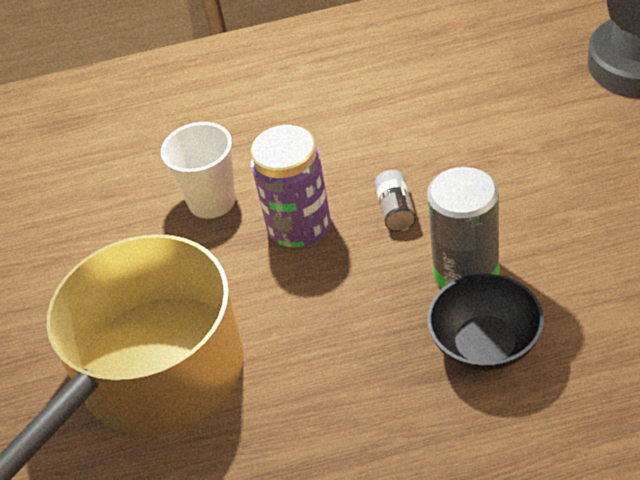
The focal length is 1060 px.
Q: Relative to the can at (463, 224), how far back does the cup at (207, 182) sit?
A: 6.0 inches.
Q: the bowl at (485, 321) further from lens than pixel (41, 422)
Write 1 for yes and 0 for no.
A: 1
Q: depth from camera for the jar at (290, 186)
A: 41.6 inches.
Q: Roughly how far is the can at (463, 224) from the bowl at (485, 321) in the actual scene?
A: 4.4 inches.
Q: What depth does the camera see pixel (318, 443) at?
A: 38.0 inches.
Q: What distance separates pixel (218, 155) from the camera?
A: 46.3 inches.
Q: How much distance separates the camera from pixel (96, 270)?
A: 40.9 inches.
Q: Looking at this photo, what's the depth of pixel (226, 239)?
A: 45.3 inches.
